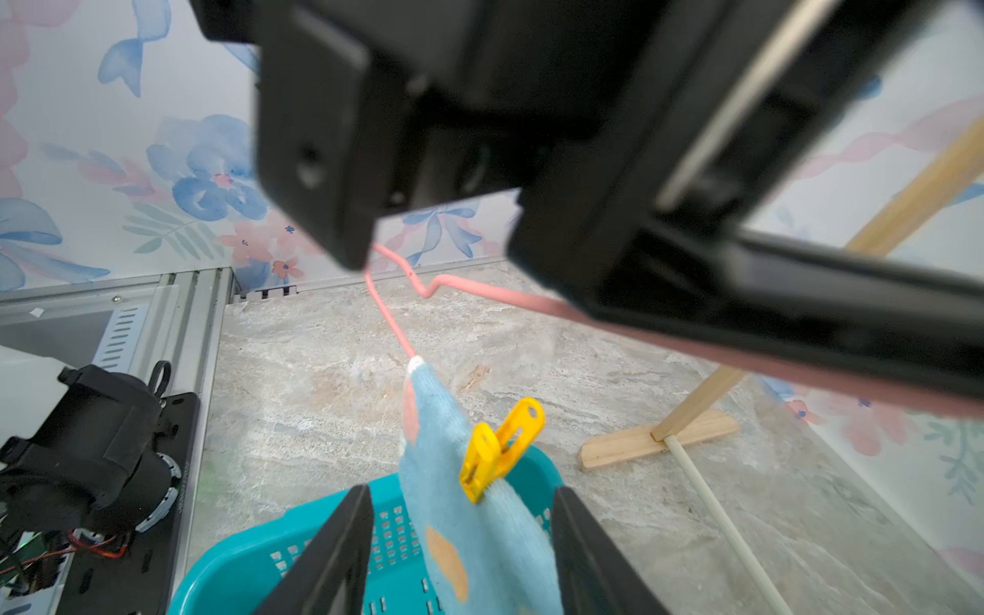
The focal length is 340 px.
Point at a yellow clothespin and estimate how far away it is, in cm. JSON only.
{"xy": [503, 450], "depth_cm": 13.6}
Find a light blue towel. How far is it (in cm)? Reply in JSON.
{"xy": [479, 544], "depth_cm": 15.1}
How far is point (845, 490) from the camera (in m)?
0.41
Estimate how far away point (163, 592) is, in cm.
28.0
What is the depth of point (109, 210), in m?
0.43
